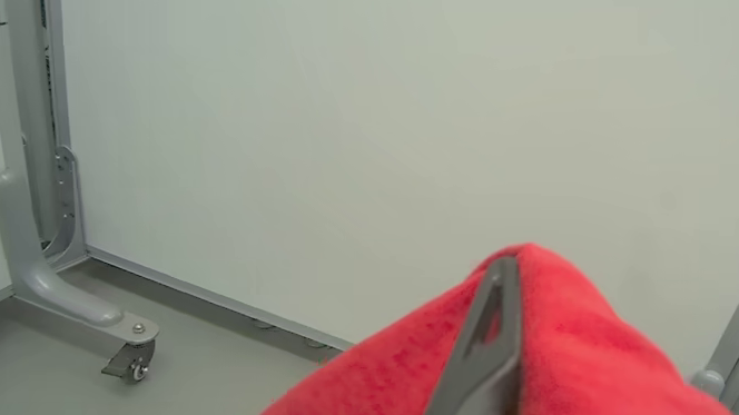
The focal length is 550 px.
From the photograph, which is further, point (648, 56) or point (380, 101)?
point (380, 101)

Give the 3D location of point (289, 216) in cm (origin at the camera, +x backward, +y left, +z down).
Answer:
(-80.4, 10.4, 1.3)

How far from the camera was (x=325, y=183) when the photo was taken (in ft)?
2.492

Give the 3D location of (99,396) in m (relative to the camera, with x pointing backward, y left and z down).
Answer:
(-0.817, 0.352, 0.254)

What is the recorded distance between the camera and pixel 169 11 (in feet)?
2.536

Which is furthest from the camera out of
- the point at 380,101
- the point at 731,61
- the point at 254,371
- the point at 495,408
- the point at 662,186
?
the point at 254,371

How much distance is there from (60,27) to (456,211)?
0.597 meters

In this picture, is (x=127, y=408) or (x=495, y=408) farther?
(x=127, y=408)

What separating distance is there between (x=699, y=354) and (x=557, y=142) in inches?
12.74

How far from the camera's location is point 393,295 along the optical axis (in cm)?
77.4

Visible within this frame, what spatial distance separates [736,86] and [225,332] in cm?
82.1

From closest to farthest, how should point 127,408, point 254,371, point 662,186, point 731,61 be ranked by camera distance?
point 731,61, point 662,186, point 127,408, point 254,371

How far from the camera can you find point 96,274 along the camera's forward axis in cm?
106.3

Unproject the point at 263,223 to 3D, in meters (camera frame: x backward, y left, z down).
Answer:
(-0.827, 0.143, 0.023)

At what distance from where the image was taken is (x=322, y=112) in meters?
0.728

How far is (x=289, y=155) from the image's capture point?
2.523 feet

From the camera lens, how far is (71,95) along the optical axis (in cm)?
89.3

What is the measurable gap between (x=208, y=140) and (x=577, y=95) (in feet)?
1.637

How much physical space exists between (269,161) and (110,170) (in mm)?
275

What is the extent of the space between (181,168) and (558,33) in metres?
0.554

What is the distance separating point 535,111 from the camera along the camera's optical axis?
60.8cm

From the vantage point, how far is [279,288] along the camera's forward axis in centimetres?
85.5

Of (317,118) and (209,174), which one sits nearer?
(317,118)
